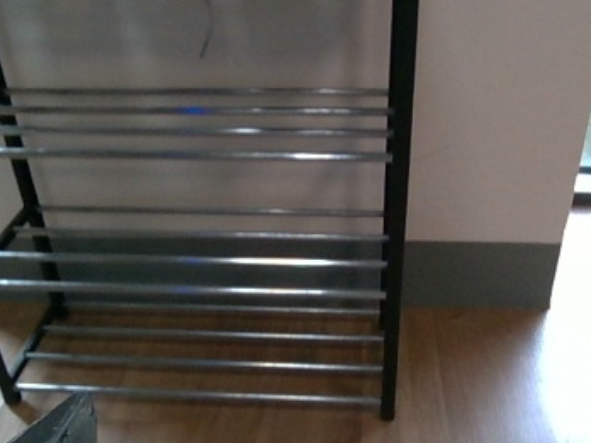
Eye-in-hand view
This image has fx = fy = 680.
the spot at 326,189 depth estimate: 95 cm
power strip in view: false
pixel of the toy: no toy in view
